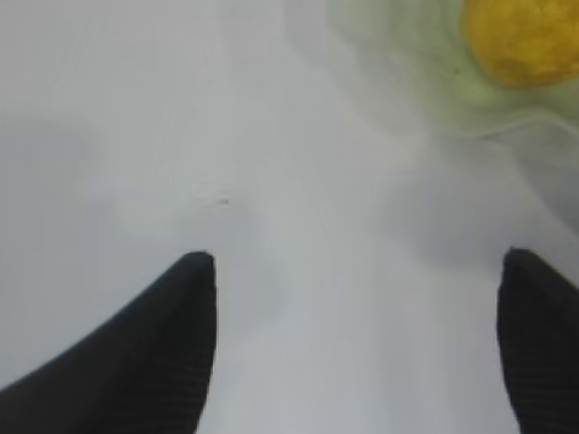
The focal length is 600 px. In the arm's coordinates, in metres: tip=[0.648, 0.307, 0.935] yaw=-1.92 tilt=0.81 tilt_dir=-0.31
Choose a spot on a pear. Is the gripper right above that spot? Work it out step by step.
Pear: pixel (543, 4)
Going straight down, the gripper lands at: (369, 363)
Offset right in the picture: about 0.080 m
Offset up in the picture: about 0.146 m
Picture right, in the arm's axes = (cos(yaw), sin(yaw)) = (cos(-1.92), sin(-1.92)) = (-0.342, -0.940)
Picture up, in the arm's axes = (-sin(yaw), cos(yaw)) = (0.940, -0.342)
Move = offset right * picture right + offset up * picture up = 0.080 * (-0.342, -0.940) + 0.146 * (0.940, -0.342) = (0.110, -0.125) m
Goal = tip + move = (0.648, 0.307) + (0.110, -0.125) = (0.758, 0.182) m
Length of the move = sqrt(0.110^2 + (-0.125)^2) = 0.167 m
Lined up (within 0.02 m)? 0.167 >= 0.02, so no
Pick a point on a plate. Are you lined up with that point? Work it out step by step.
Plate: pixel (381, 48)
Going straight down, the gripper lands at: (369, 363)
Offset right in the picture: about 0.007 m
Offset up in the picture: about 0.138 m
Picture right, in the arm's axes = (cos(yaw), sin(yaw)) = (cos(-1.92), sin(-1.92)) = (-0.342, -0.940)
Picture up, in the arm's axes = (-sin(yaw), cos(yaw)) = (0.940, -0.342)
Move = offset right * picture right + offset up * picture up = 0.007 * (-0.342, -0.940) + 0.138 * (0.940, -0.342) = (0.127, -0.054) m
Goal = tip + move = (0.648, 0.307) + (0.127, -0.054) = (0.775, 0.253) m
Length of the move = sqrt(0.127^2 + (-0.054)^2) = 0.138 m
Lined up (within 0.02 m)? 0.138 >= 0.02, so no
